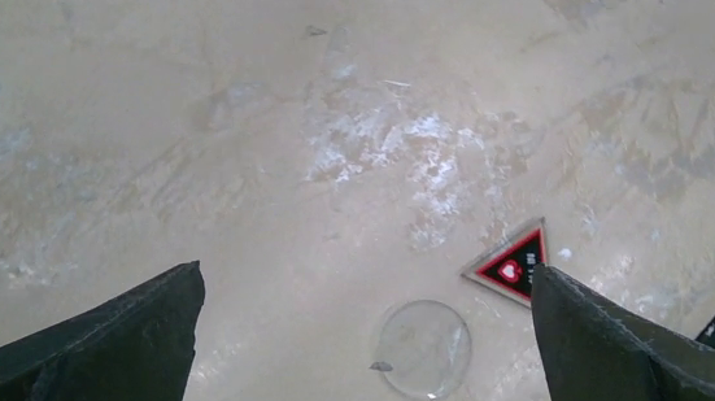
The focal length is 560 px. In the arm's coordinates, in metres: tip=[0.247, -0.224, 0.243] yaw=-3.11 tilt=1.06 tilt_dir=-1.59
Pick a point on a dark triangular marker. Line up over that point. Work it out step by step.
Dark triangular marker: at (504, 266)
Where the gripper would land: (350, 295)
Error right in the picture ≈ 0.105 m
Error up in the picture ≈ 0.020 m
Picture right, in the arm's axes = (cos(yaw), sin(yaw)) = (cos(-3.11), sin(-3.11)) = (-1.000, -0.032)
Picture up, in the arm's axes = (-sin(yaw), cos(yaw)) = (0.032, -1.000)
Move = error right * picture right + error up * picture up = 0.105 * (-1.000, -0.032) + 0.020 * (0.032, -1.000) = (-0.104, -0.023) m
New position = tip + move = (0.247, -0.224) + (-0.104, -0.023) = (0.143, -0.247) m
Distance to move = sqrt((-0.104)^2 + (-0.023)^2) = 0.107 m
Already lined up (within 0.02 m)? 0.107 >= 0.02, so no
